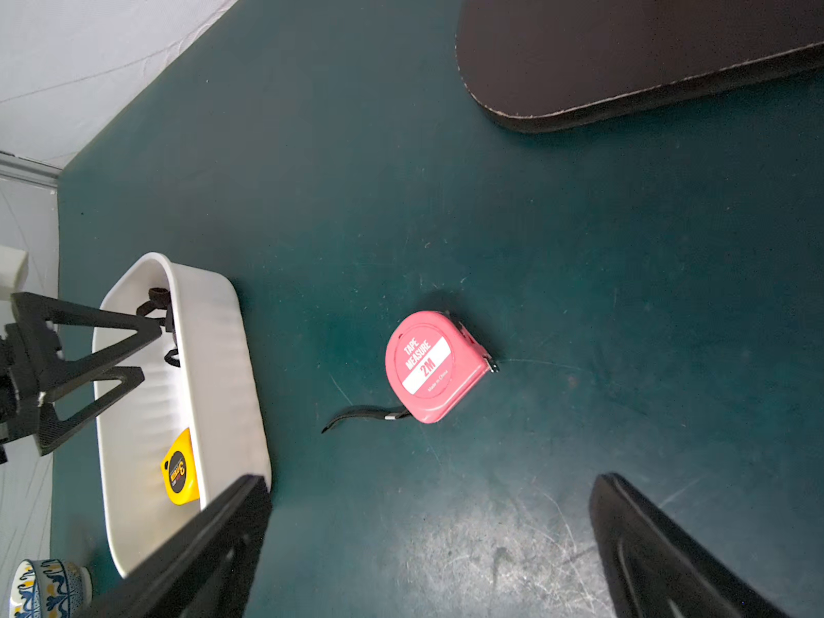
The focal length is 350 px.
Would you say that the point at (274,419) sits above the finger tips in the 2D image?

Yep.

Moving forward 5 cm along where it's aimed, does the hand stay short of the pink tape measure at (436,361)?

Yep.

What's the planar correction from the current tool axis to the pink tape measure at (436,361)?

0.6 cm right / 3.8 cm down.

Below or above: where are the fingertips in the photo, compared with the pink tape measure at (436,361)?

Below.

